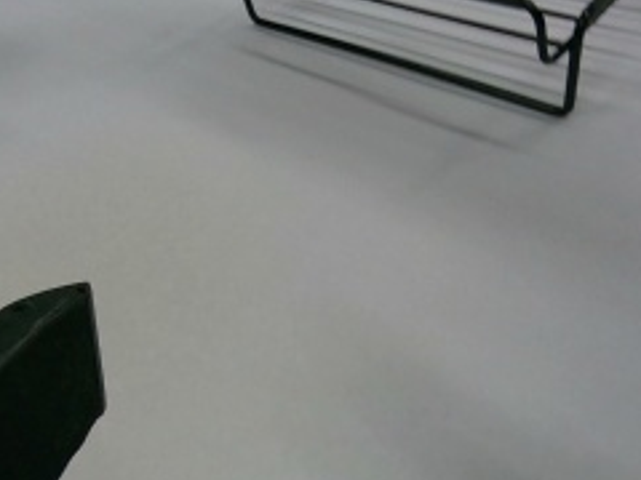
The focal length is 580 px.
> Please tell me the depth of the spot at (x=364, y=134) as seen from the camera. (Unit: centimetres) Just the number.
25.5
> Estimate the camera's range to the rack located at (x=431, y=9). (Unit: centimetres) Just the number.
31.5
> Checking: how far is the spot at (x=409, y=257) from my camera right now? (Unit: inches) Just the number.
8.0
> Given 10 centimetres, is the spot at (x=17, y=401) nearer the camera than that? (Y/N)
Y
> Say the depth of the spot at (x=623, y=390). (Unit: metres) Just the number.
0.155
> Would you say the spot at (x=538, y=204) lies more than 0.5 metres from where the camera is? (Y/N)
N
